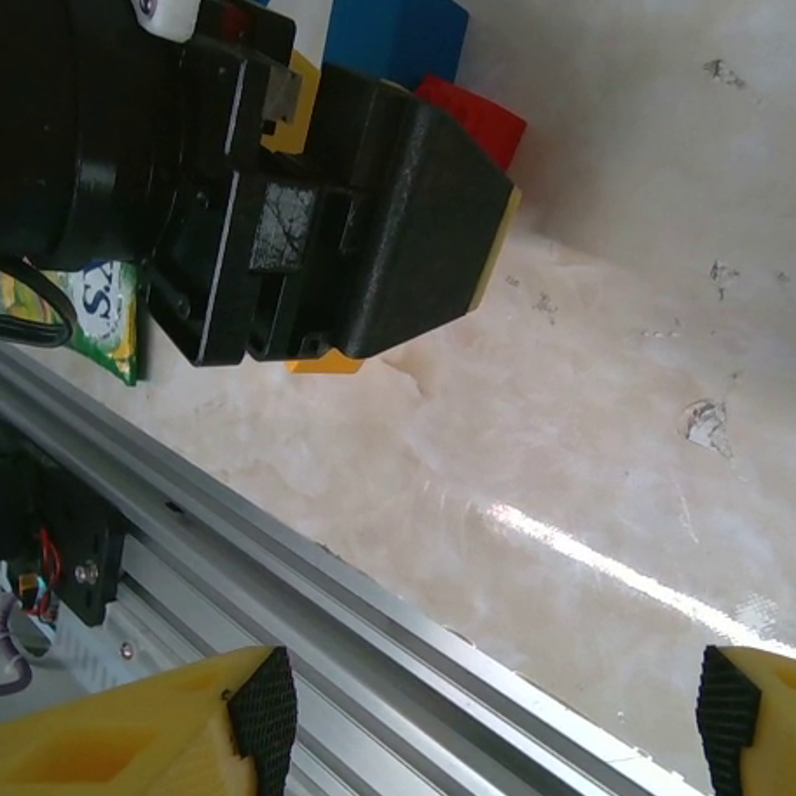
(1) Should the robot shift its gripper right or left to make more space between the gripper and the smaller green packet?
Solution: Right.
(2) Which way along the image's horizontal axis does the studded blue brick at (398, 39) need to go to meet the smaller green packet? Reply with left or right.
Solution: Left.
(3) Does forward motion of 50 cm put the gripper's fingertips on the near side of the point level with the smaller green packet? Answer yes or no.
Solution: No.
(4) The smaller green packet stays put; to reach it, must the studded blue brick at (398, 39) move farther from the camera or closer to it?
Solution: Farther.
(5) Should the gripper go up or down in the frame to retreat from the studded blue brick at (398, 39)?
Solution: Down.
